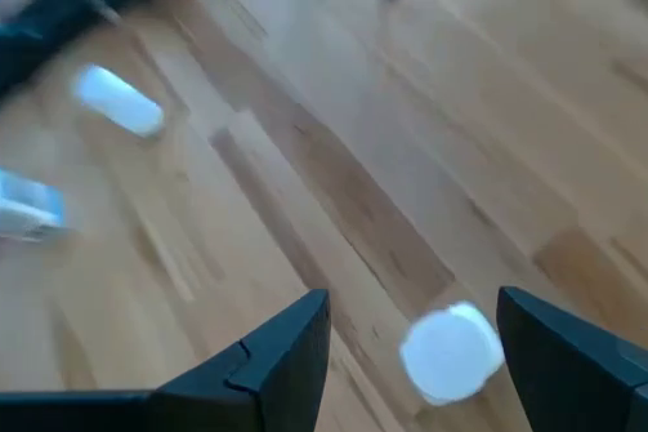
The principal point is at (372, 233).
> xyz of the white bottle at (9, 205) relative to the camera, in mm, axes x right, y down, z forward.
(-297, -22, 329)
